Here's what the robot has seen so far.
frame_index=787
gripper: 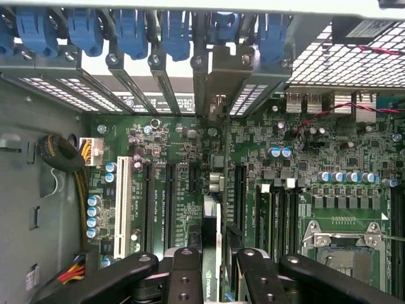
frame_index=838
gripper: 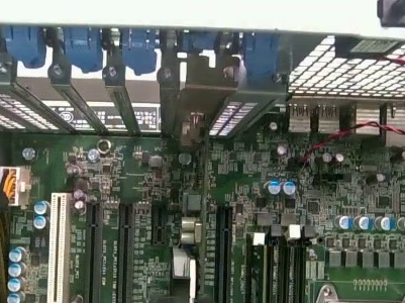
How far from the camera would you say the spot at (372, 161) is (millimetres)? About 267 mm.
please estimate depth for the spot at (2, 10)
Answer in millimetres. I'd estimate 105 mm.
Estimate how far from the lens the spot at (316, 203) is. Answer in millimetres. That's 260 mm.
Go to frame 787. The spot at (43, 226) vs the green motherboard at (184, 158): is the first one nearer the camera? Yes.
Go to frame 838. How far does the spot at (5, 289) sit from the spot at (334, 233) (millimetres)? Straight line: 211 mm.
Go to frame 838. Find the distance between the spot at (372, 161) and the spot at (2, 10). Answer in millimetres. Somewhere around 235 mm.
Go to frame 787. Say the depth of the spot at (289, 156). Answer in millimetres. Around 226 mm.
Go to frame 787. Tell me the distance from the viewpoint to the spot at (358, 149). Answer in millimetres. Its depth is about 227 mm.
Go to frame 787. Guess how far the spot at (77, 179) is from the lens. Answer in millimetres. Estimated at 209 mm.
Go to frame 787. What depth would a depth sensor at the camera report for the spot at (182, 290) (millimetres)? 77 mm or so.
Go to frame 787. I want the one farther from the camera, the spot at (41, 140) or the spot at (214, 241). The spot at (41, 140) is the more distant one.
